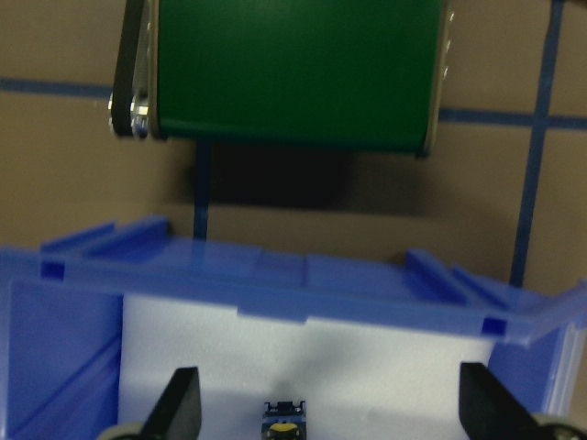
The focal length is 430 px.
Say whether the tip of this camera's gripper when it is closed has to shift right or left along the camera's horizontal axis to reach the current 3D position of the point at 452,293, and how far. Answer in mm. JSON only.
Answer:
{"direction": "right", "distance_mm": 67}

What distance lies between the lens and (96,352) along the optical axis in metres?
0.273

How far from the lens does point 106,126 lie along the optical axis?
1.019 feet

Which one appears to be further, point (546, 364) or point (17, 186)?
point (17, 186)

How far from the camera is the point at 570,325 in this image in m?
0.247

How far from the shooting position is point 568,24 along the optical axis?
0.294 m

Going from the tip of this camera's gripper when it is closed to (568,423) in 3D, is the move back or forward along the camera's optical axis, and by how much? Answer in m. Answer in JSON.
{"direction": "back", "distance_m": 0.056}

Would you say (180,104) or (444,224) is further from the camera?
(444,224)

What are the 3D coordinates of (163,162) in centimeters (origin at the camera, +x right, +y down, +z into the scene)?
(-9.6, -4.2, 31.1)

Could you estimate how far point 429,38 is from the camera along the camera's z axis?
0.753 feet

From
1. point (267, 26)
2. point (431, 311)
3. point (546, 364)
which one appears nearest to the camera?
point (431, 311)

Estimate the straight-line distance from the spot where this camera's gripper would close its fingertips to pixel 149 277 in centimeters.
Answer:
8.3

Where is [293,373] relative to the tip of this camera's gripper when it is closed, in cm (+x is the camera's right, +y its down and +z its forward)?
(-1.3, 5.1, 14.2)

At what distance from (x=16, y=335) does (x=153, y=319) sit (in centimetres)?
11.1

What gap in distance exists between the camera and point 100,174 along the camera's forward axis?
12.36 inches

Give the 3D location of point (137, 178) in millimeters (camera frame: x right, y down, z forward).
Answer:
(-116, -31, 313)

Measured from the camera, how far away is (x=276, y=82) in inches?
9.25

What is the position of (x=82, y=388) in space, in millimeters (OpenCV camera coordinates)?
(-128, 101, 255)

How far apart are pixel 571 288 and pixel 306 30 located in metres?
0.266

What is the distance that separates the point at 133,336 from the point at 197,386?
177 mm

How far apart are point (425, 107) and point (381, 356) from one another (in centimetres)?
17.0

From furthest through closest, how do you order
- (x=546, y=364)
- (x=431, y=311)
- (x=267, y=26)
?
(x=546, y=364), (x=267, y=26), (x=431, y=311)

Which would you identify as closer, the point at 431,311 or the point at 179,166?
the point at 431,311

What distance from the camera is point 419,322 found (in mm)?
180

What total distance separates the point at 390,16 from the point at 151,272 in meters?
0.179

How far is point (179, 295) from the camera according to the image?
0.593ft

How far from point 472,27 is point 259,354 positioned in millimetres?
273
